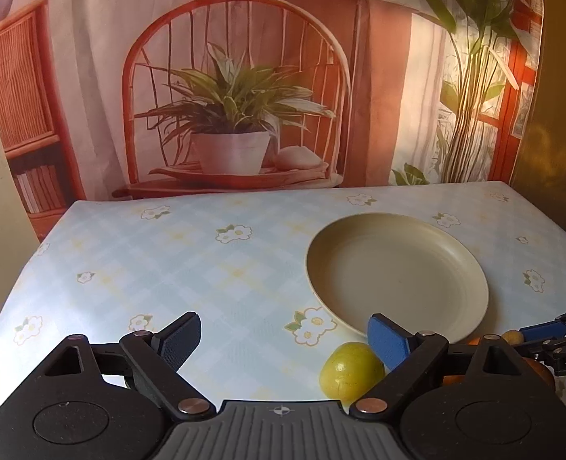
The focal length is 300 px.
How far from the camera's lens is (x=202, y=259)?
33.1cm

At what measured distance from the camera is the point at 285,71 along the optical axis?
456 millimetres

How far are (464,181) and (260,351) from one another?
0.642m

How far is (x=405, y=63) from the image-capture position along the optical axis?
467mm

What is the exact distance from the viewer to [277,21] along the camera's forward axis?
1.318 ft

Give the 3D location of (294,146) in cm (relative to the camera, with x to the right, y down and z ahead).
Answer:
(2.2, -15.1, 53.9)

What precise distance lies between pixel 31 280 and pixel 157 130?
0.331 m

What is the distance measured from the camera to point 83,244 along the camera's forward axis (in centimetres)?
35.3

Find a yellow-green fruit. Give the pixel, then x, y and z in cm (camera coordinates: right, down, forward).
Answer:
[350, 369], at (4.4, 8.9, 17.7)

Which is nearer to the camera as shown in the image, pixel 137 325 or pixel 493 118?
pixel 137 325

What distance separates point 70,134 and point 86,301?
36.8 centimetres

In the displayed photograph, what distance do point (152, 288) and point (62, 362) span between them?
231 mm

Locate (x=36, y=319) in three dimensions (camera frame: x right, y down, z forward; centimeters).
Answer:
(-27.5, 9.5, 24.2)

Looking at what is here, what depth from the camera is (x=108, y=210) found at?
16.81 inches

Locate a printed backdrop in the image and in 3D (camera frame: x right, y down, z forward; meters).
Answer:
(231, 93), at (-0.085, -0.231, 0.470)

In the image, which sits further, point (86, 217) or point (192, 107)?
point (192, 107)

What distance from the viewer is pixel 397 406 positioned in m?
0.057

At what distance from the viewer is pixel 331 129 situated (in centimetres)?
53.1
